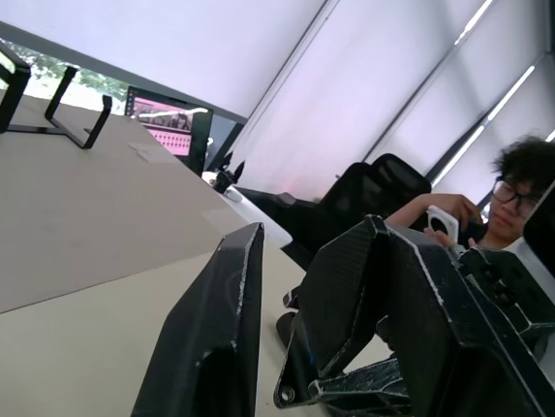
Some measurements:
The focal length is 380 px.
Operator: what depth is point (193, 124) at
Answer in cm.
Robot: 93.2 cm.
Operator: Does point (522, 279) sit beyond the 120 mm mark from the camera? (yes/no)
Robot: Yes.
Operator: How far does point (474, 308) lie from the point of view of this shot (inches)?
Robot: 2.5 in.
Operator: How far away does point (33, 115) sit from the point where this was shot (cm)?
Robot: 50.3 cm.
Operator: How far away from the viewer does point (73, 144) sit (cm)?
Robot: 51.2 cm.
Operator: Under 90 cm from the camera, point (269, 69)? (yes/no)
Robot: No.
